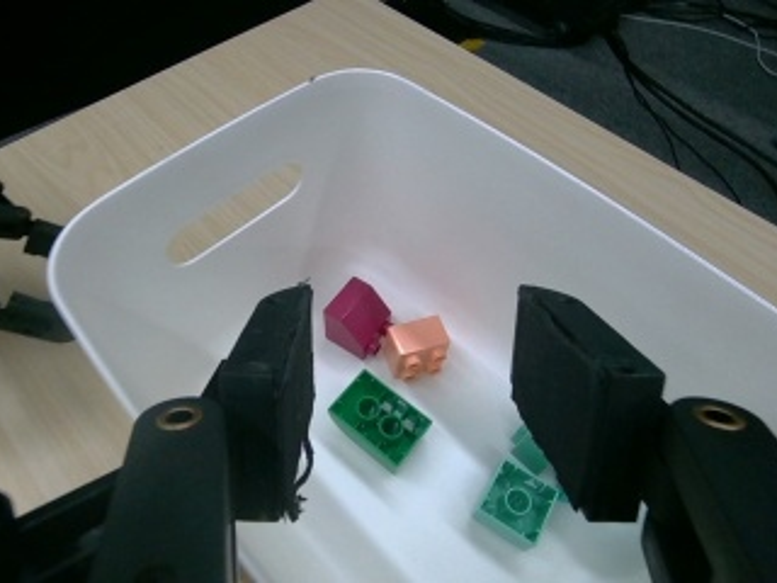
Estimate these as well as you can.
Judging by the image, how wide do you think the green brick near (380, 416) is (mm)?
around 32 millimeters
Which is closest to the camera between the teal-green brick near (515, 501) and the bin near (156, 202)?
the bin
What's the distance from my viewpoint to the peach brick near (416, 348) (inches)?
around 11.6 inches
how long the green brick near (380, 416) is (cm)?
around 4.7 centimeters
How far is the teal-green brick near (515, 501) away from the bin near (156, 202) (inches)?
around 9.0 inches
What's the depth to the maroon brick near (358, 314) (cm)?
around 31.0 centimeters
